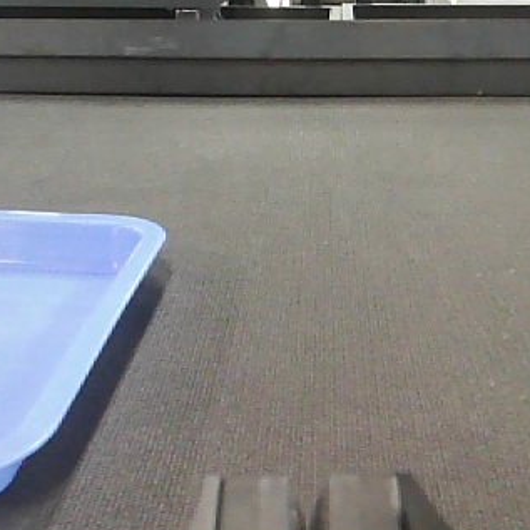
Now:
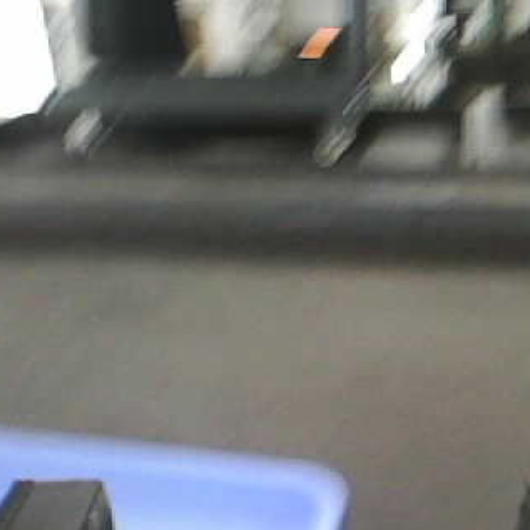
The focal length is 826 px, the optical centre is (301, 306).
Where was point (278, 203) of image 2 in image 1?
[118, 39]
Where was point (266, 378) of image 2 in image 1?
[95, 174]
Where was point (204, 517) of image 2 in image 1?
[10, 262]
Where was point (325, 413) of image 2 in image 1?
[157, 198]
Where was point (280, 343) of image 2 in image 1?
[113, 152]
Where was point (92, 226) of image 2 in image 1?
out of view
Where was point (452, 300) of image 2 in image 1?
[300, 126]
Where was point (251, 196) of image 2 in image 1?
[89, 32]
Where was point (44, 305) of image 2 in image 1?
out of view
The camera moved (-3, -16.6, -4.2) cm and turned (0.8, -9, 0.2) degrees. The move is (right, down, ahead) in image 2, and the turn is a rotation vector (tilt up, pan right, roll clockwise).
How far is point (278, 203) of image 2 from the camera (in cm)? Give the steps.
In image 1: (118, 39)
Lens distortion: small
Without the rotation = (118, 39) rotated by (-0.8, 9, -0.2) degrees = (250, 58)
Shift in y = 58 - 203 = -145 px
Pixels from centre = 58 - 306 = -248 px
Depth = (focal length · move down - pixels from centre · move ahead) / shift = (826 · (-16.6) - (-248) · (-4.2)) / (-145) = (-13711.6 - 1041.6) / (-145) = -14753.2 / (-145) = 101.7 cm
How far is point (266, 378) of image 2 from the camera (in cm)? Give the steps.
In image 1: (95, 174)
Lens distortion: small
Without the rotation = (95, 174) rotated by (-0.8, 9, -0.2) degrees = (229, 190)
Shift in y = 190 - 378 = -188 px
Pixels from centre = 190 - 306 = -116 px
Depth = (focal length · move down - pixels from centre · move ahead) / shift = (826 · (-16.6) - (-116) · (-4.2)) / (-188) = (-13711.6 - 487.2) / (-188) = -14198.8 / (-188) = 75.5 cm
